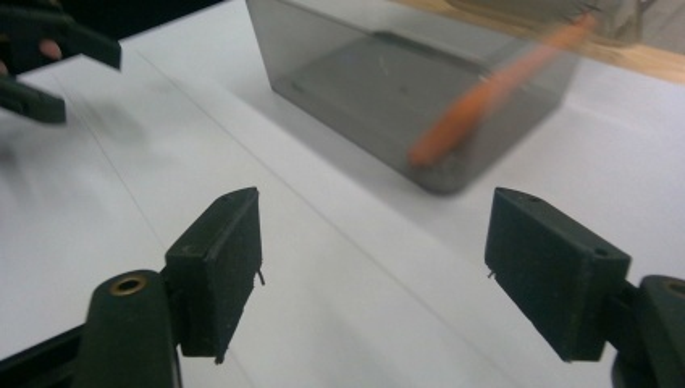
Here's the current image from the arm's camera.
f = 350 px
Q1. The box @ x=380, y=89 and the blurred orange panel @ x=485, y=92: which of them is farther from the lens?
A1. the box

Q2. Camera-to-spot at x=81, y=67 range? A rough figure will do.
A2. around 423 mm

Q3. Say the depth of the spot at x=419, y=350. A rough figure will do.
A3. around 178 mm

